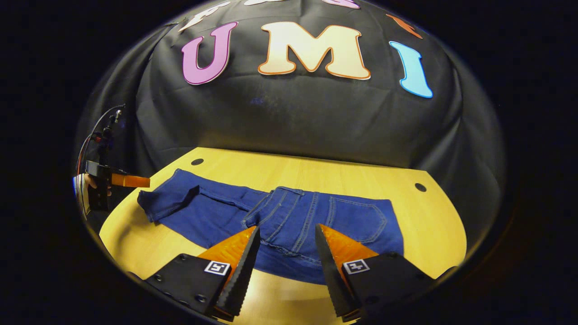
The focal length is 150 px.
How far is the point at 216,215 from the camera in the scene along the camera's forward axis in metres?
0.27

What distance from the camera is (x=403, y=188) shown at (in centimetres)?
37.2

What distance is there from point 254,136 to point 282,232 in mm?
438

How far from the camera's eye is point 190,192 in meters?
0.31

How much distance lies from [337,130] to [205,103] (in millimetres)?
549

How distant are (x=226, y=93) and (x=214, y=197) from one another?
0.42 metres

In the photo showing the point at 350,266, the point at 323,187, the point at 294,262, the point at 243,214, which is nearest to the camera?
the point at 350,266

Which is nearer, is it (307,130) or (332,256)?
(332,256)

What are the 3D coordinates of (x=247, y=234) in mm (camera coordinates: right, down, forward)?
(-40, 73, 117)

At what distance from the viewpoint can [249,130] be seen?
0.54 m

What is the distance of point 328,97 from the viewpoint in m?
0.41

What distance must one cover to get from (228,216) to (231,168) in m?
0.26

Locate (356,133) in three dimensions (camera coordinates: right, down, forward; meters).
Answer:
(0.236, -0.130, 0.457)

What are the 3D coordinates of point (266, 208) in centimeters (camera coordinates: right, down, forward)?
(-4.7, 9.8, 27.7)

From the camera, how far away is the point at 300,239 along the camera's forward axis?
0.686ft

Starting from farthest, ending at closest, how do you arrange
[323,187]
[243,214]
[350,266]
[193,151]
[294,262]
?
[193,151] → [323,187] → [243,214] → [294,262] → [350,266]

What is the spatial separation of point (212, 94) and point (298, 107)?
1.171 feet

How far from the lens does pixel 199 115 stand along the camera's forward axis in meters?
0.53

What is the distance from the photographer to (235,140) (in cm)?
57.6

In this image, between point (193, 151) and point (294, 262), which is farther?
point (193, 151)

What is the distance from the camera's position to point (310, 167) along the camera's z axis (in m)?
0.50

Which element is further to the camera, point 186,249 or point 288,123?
point 288,123

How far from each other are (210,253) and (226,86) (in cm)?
57.4
